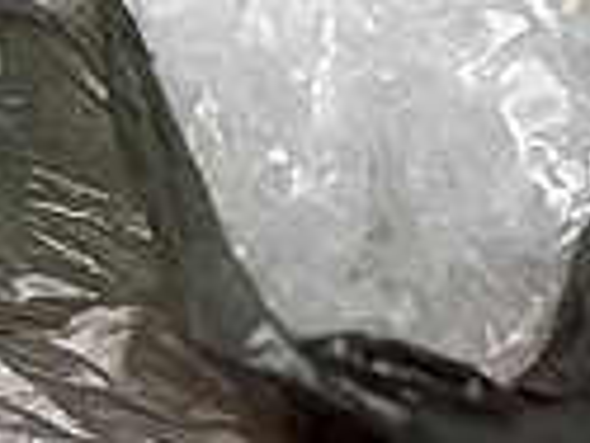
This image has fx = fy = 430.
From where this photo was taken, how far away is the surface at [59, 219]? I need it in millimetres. 152 mm
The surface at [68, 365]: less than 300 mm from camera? yes
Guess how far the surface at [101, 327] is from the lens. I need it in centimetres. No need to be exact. 14 cm
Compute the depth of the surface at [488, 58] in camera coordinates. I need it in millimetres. 152 mm
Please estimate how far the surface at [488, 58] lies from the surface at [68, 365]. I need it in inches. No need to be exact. 7 in
